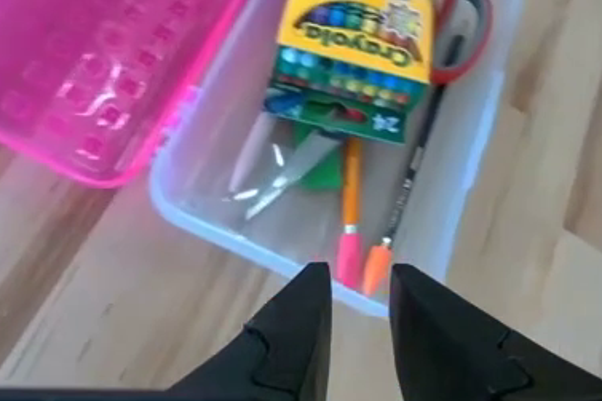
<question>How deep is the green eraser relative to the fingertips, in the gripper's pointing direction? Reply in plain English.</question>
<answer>I'd say 0.149 m.</answer>
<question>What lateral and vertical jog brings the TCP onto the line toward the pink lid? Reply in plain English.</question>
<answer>The move is 0.143 m left and 0.054 m up.</answer>
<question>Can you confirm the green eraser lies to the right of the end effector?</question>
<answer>Nope.</answer>
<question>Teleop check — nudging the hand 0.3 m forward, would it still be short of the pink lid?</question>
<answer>Nope.</answer>
